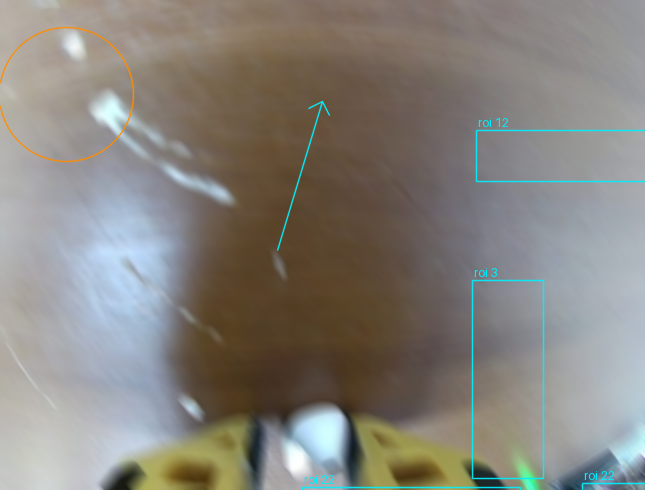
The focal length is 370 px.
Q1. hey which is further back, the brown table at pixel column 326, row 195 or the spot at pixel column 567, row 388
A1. spot at pixel column 567, row 388

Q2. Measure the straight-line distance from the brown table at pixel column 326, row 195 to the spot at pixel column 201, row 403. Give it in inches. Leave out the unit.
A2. 2.3

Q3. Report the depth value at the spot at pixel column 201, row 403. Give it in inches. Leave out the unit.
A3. 3.2

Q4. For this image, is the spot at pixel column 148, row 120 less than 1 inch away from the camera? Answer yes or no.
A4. No

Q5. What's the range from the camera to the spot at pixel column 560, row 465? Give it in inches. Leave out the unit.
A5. 5.9

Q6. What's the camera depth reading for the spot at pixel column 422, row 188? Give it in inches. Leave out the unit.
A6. 2.5

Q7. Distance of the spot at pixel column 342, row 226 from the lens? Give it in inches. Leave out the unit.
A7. 2.6

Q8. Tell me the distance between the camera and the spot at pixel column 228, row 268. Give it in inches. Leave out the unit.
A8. 2.6

